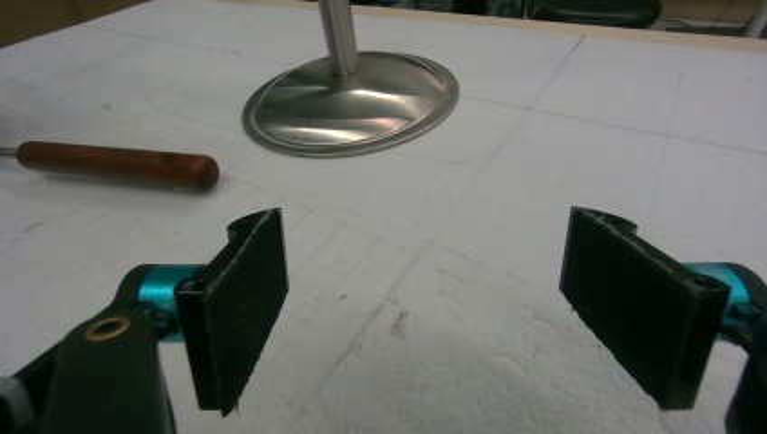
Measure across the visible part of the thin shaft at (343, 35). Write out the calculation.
Physical span ≈ 1.8 cm
Endpoints: (325, 39), (354, 33)
Apparent span = sqrt((354 - 325)^2 + (39 - 33)^2) = 30 px
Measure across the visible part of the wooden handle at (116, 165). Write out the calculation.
Physical span ≈ 1.6 cm
Endpoints: (116, 178), (118, 149)
Apparent span = sqrt((118 - 116)^2 + (178 - 149)^2) = 29 px
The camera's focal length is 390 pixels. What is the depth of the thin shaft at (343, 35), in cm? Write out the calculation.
Depth = focal length * physical span / apparent span = 390 * 1.8 / 30 = 23.4 cm
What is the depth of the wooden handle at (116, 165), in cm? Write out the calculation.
Depth = focal length * physical span / apparent span = 390 * 1.6 / 29 = 21.5 cm
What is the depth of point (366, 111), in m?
0.237
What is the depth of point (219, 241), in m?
0.180
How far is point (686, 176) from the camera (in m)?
0.180
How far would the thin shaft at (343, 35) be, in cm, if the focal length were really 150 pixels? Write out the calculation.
Depth = focal length * physical span / apparent span = 150 * 1.8 / 30 = 9.0 cm
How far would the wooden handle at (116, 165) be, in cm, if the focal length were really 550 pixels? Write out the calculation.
Depth = focal length * physical span / apparent span = 550 * 1.6 / 29 = 30.3 cm
